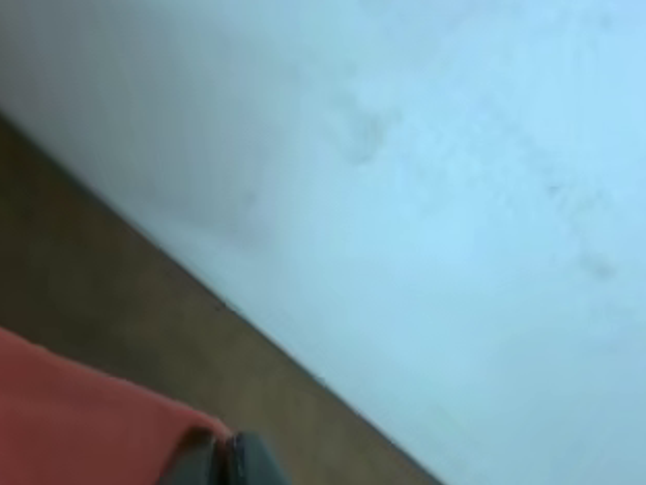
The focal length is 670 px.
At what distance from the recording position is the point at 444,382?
0.23m

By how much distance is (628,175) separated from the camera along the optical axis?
0.471ft

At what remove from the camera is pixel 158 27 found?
159 mm

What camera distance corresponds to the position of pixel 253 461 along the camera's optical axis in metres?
0.08

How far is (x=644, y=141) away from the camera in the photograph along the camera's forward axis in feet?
0.45

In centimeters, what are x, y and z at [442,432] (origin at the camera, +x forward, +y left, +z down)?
(25.0, -4.1, 6.7)

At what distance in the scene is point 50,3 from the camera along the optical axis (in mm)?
165

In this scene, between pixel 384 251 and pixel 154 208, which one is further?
pixel 154 208

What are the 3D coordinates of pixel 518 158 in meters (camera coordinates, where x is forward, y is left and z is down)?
(0.150, -0.041, -0.018)

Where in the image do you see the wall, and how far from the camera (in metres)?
[516,75], 0.135 metres

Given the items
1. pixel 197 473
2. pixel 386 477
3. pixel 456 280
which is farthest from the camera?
pixel 386 477

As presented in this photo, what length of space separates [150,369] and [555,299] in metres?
0.12

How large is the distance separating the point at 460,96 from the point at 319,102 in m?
0.03

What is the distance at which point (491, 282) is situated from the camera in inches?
7.19

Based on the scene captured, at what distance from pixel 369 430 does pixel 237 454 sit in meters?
0.18

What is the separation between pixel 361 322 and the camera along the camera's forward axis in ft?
0.72

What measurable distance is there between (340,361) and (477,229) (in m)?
0.09

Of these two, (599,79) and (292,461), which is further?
(292,461)
